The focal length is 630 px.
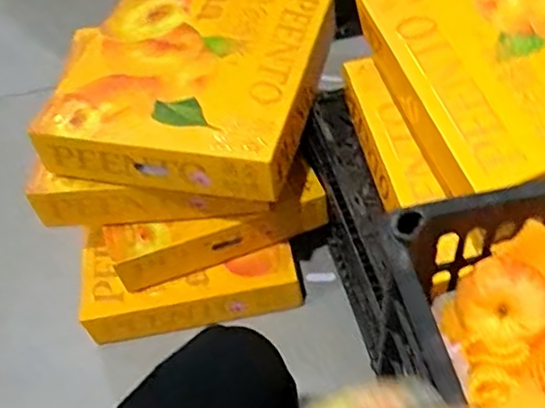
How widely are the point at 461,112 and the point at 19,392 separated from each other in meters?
0.964

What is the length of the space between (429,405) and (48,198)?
78.5cm

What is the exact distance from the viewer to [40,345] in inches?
47.93

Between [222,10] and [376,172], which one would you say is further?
[222,10]

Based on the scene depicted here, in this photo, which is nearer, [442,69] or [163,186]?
[442,69]

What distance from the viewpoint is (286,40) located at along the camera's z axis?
0.983 metres

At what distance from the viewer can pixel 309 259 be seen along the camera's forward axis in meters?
1.113

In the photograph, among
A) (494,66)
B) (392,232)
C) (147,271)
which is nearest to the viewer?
(392,232)

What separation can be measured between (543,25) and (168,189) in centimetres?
52.9

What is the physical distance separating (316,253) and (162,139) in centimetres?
38.2

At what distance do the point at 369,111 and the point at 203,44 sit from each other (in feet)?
0.915

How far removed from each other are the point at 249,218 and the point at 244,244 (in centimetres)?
4.7

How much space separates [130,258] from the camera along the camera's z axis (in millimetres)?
939

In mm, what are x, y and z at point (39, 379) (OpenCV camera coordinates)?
(-429, 332, 1216)

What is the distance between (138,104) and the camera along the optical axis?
2.955ft

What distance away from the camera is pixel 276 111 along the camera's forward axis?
85.0 cm

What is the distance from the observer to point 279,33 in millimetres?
998

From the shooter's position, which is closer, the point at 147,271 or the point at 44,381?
the point at 147,271

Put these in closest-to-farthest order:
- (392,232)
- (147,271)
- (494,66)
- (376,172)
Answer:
1. (392,232)
2. (494,66)
3. (376,172)
4. (147,271)

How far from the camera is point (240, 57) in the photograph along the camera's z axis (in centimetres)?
96.4

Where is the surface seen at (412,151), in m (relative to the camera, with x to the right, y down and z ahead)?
(0.187, -0.068, 0.825)

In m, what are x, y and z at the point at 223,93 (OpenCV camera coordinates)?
(-0.063, -0.150, 0.902)

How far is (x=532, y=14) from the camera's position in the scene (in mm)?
736
